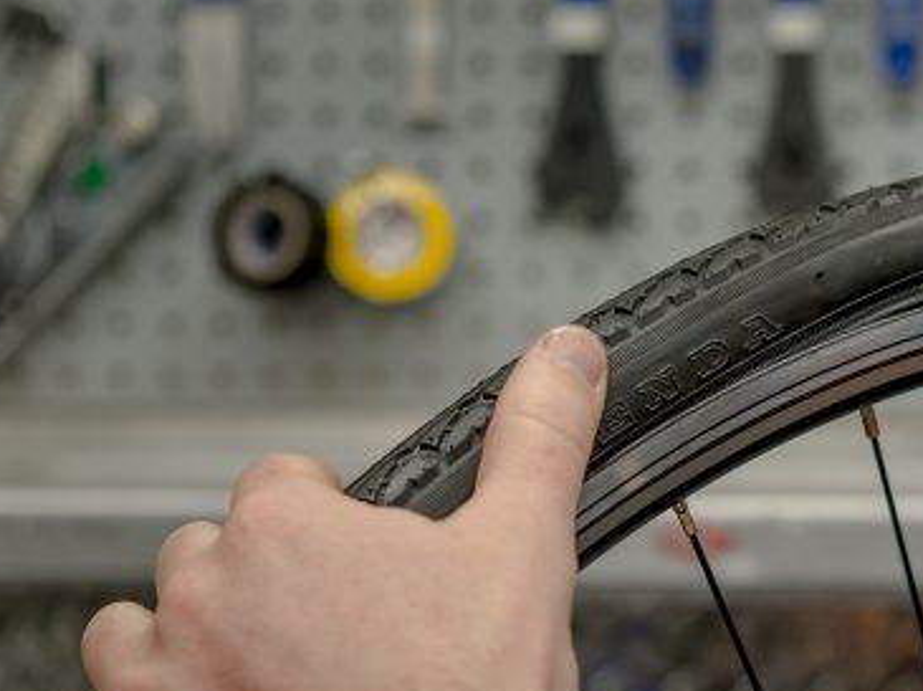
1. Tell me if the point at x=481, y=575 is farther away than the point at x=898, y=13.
nope
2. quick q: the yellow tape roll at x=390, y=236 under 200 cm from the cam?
yep
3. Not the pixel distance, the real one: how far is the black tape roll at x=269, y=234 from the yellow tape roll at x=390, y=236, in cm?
The yellow tape roll at x=390, y=236 lies at a distance from the black tape roll at x=269, y=234 of about 4.9 cm.
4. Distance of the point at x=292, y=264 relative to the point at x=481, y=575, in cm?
As the crow flies, the point at x=481, y=575 to the point at x=292, y=264 is 45.5 cm.
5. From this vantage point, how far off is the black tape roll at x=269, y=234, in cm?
From where the picture was taken, the black tape roll at x=269, y=234 is about 104.1 cm away.
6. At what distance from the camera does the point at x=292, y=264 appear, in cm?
In this image, the depth of the point at x=292, y=264 is roughly 102.7 cm.
